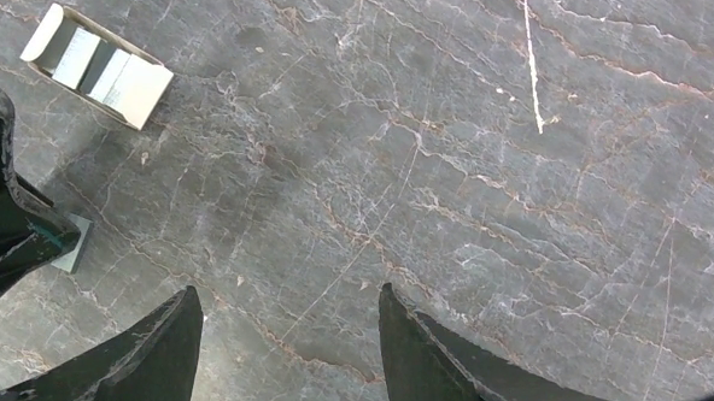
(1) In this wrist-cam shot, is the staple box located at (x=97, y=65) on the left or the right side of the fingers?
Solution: Left, that's it.
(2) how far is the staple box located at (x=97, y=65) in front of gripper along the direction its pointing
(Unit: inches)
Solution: Looks like 5.1 inches.
